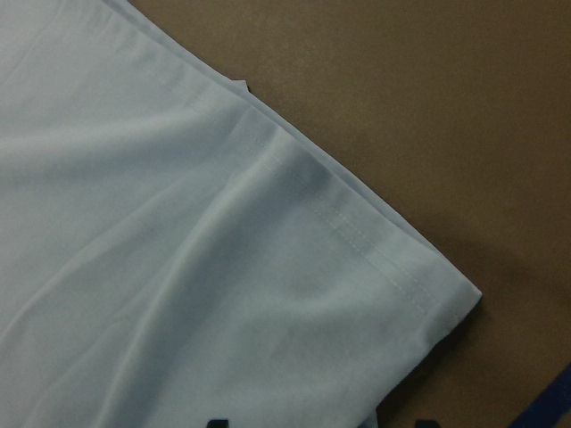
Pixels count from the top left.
(1) Tell me the distance from the viewpoint to pixel <401, 104>. (in meters) Digits only.
Solution: 0.205
(2) What depth does the camera see pixel <215, 156> at? (in meters) Digits only.
Solution: 0.234
(3) Pixel <40, 263> is it farther from camera than pixel <346, 100>? Reply YES or NO.
Solution: YES.
(4) Could you estimate how far pixel <210, 112> is from the camera? (in meters) Digits only.
Solution: 0.243
(5) Checking: how far is pixel <246, 72> from my camera right now? (in meters) Digits only.
Solution: 0.245
(6) Does pixel <519, 154> sit beyond the 0.29 meters mark from the camera? Reply YES or NO.
Solution: NO.
